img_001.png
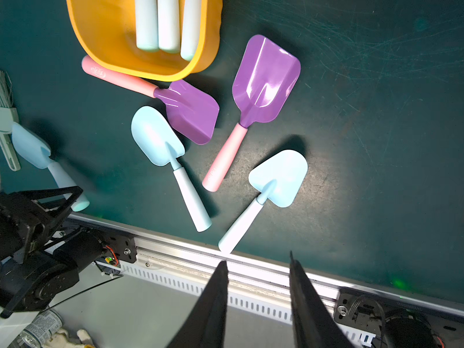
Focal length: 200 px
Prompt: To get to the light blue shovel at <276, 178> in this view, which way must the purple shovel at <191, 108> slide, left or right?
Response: Right.

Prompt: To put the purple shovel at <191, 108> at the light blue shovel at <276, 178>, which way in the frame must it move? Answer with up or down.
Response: Down.

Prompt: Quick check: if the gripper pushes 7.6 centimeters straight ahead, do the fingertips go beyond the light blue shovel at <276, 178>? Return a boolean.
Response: False

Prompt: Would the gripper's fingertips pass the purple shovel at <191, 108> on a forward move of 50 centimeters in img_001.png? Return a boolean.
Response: True

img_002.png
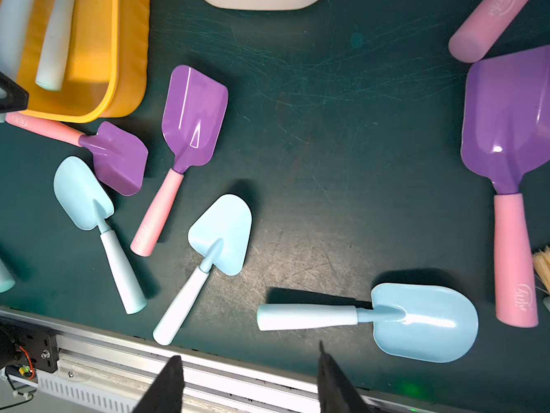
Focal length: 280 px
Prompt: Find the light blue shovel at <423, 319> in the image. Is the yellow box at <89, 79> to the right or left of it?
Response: Left.

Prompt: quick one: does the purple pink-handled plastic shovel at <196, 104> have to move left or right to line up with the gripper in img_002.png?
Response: Right.

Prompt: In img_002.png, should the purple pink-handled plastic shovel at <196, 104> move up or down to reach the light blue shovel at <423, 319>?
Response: Down.

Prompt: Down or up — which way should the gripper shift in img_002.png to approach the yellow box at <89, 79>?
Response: Up.

